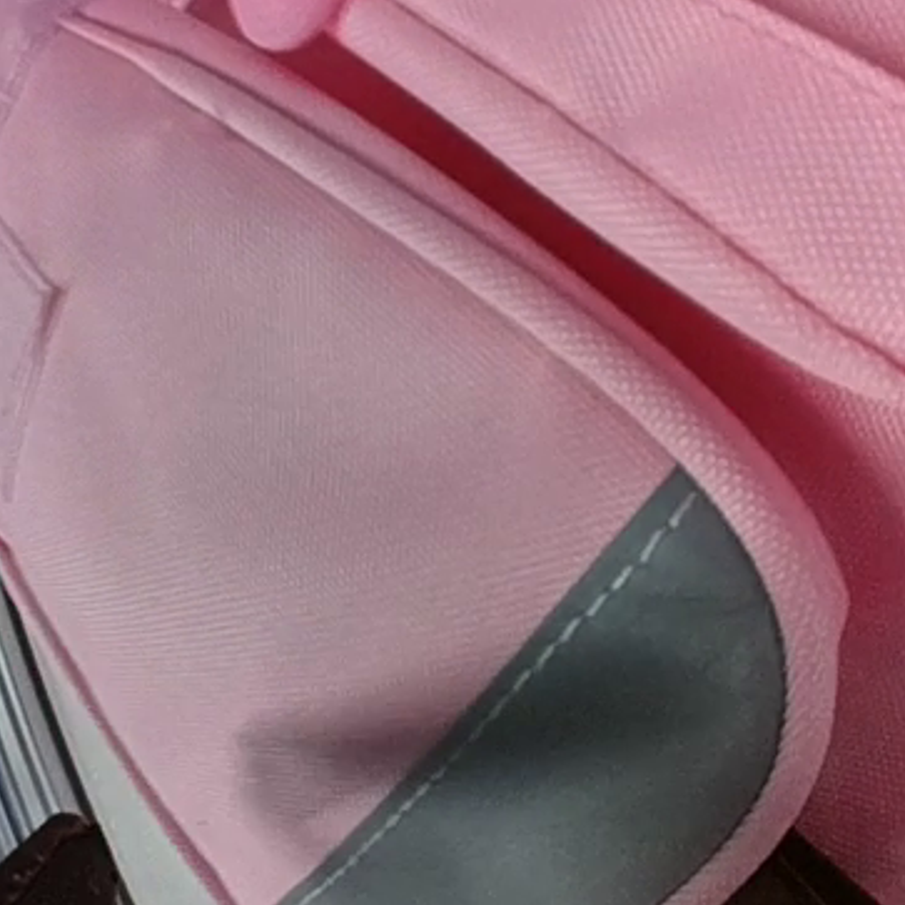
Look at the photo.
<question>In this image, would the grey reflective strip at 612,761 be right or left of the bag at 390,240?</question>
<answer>right</answer>
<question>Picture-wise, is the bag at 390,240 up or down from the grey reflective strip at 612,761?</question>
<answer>up</answer>
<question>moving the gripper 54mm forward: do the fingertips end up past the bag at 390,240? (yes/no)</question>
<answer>Yes.</answer>
